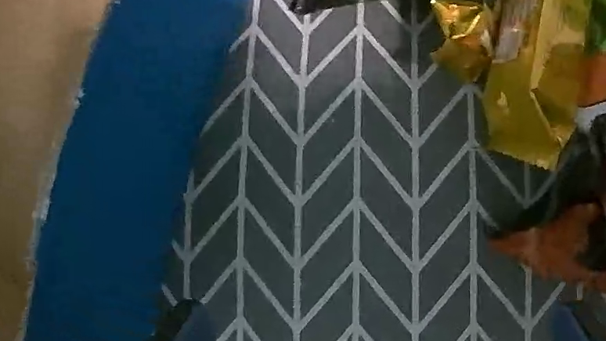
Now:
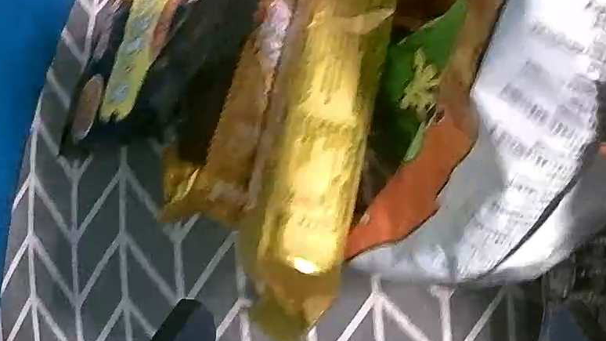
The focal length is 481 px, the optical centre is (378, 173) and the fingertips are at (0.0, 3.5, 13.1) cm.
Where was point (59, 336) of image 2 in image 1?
[272, 173]
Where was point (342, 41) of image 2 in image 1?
out of view
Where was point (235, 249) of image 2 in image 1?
[468, 99]
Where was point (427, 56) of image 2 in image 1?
out of view
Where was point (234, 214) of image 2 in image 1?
[482, 65]
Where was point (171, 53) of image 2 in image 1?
out of view
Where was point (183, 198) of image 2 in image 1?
[460, 38]
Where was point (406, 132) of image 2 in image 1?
out of view
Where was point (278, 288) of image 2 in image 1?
[541, 114]
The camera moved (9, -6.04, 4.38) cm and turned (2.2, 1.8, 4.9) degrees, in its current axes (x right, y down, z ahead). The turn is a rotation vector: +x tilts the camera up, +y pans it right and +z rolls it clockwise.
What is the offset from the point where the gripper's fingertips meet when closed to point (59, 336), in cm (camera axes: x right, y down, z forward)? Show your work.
Same point in image 1: (272, 173)
Lens distortion: too large to triangulate
Estimated depth ≈ 17.4 cm
Right of the camera ≈ -14.5 cm
Down from the camera ≈ 7.4 cm
Offset = (right, down, depth) - fingertips = (-14.5, 7.4, 17.4) - (0.0, 3.5, 13.1) = (-14.5, 3.9, 4.3) cm
Would closing now pinch that exact spot? no
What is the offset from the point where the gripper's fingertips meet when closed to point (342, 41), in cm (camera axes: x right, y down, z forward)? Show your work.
Same point in image 1: out of view, so can't triangulate
Estimated depth ≈ 16.3 cm
Right of the camera = (x - centre x) × depth / focal length = (342 - 378) × 16.3 / 481 = -1.2 cm
Down from the camera = (y - centre y) × depth / focal length = (41 - 173) × 16.3 / 481 = -4.5 cm
Offset = (right, down, depth) - fingertips = (-1.2, -4.5, 16.3) - (0.0, 3.5, 13.1) = (-1.2, -8.0, 3.2) cm
Would closing now pinch that exact spot? no
